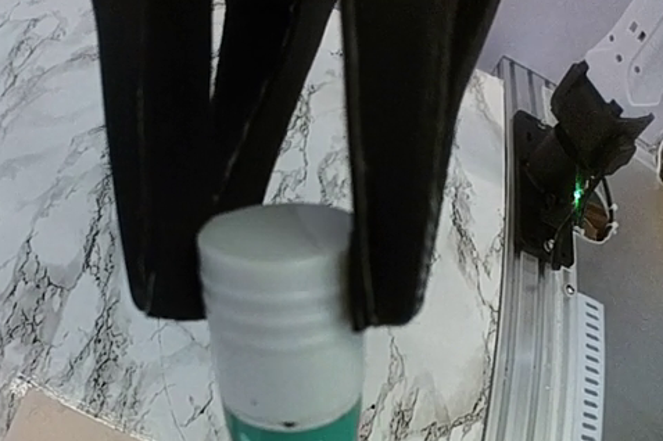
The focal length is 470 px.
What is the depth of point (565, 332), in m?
0.367
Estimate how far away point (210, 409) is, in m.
0.280
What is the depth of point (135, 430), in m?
0.264
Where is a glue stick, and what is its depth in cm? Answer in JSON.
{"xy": [289, 351], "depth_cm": 4.8}
